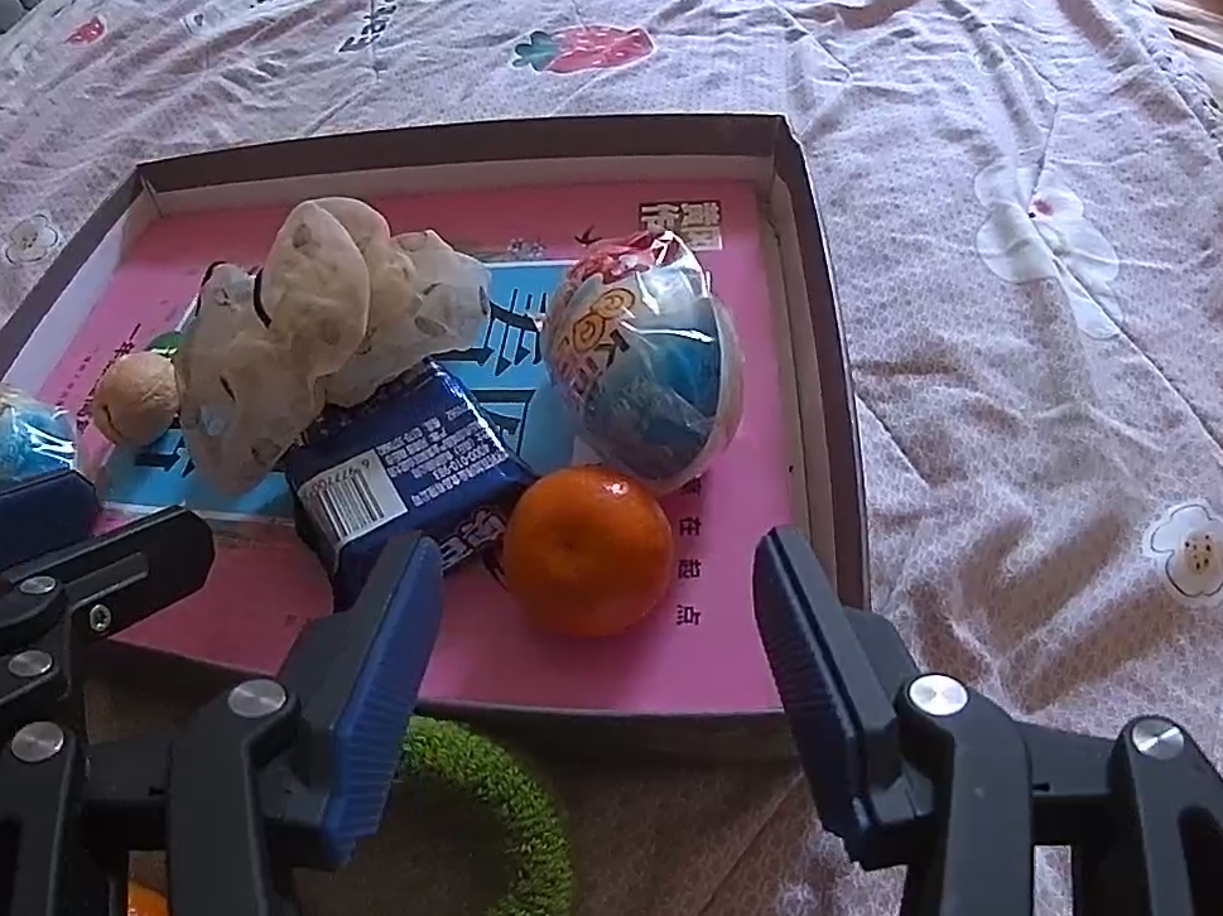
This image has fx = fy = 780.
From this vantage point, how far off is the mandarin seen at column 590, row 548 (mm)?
160 millimetres
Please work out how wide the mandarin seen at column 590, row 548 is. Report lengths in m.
0.039 metres
